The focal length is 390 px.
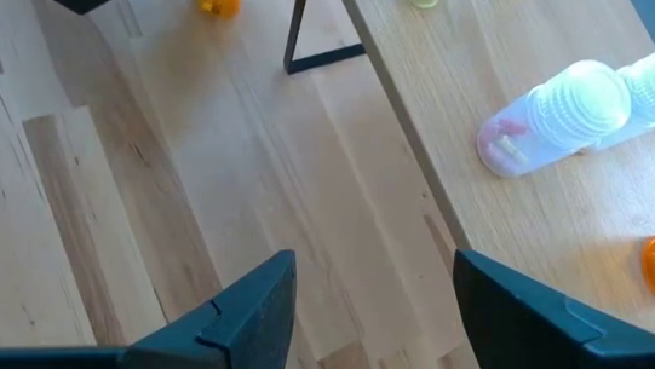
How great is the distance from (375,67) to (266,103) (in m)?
0.152

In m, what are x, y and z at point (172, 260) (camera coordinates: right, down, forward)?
(-0.115, 0.057, 0.293)

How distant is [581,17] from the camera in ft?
0.830

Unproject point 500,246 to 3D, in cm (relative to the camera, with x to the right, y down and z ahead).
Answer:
(8.7, 3.1, 19.2)

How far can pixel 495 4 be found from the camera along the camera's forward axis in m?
0.238

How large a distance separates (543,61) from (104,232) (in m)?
0.318

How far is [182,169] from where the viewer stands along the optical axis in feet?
1.024

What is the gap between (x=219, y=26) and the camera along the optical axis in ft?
1.153

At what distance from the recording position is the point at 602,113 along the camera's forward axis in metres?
0.147

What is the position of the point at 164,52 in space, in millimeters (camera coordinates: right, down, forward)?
(-135, -109, 333)

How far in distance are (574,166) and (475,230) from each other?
3.29 inches

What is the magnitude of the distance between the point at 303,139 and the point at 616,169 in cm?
22.8

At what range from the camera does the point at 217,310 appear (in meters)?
0.070

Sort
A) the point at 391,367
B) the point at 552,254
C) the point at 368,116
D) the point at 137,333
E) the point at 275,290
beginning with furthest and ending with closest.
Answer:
the point at 368,116, the point at 391,367, the point at 137,333, the point at 552,254, the point at 275,290

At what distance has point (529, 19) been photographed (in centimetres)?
24.1

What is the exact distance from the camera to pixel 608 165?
0.746ft

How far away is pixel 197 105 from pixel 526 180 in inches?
9.97

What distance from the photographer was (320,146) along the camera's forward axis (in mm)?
344

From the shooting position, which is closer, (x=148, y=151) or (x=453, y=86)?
(x=453, y=86)

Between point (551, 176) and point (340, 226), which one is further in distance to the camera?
point (340, 226)

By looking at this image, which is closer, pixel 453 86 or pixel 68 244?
pixel 453 86

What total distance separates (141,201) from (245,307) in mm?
261

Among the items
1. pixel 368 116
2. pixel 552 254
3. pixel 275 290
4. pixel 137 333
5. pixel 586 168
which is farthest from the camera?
pixel 368 116
